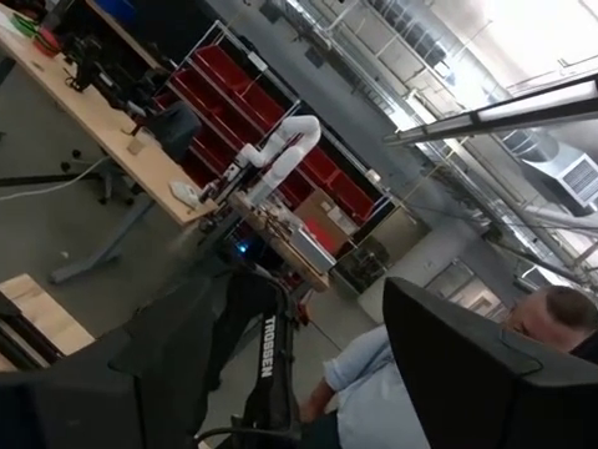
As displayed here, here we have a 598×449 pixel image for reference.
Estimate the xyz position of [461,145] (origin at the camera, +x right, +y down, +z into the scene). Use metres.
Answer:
(1.670, -0.819, 4.307)

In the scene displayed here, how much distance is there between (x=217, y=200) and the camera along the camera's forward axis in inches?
96.98

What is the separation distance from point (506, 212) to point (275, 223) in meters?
3.153

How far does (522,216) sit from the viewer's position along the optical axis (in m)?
4.203

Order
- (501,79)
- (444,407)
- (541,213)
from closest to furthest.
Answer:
(444,407), (501,79), (541,213)

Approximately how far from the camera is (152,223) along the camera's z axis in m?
3.466

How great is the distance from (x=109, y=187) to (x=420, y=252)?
364.4cm

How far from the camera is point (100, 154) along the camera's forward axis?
3.601 metres

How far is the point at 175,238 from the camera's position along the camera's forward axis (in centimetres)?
358.4

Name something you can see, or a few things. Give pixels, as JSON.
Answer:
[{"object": "person", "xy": [540, 338]}]

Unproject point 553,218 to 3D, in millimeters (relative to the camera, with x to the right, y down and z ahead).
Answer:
(2338, -51, 3883)

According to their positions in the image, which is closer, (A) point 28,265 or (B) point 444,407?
(B) point 444,407

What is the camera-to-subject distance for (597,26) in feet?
8.111

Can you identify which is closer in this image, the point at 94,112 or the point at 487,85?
the point at 94,112

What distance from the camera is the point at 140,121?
2672 mm

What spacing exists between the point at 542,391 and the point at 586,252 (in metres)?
4.695

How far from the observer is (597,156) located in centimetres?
335.3

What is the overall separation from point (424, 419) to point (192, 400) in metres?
0.050
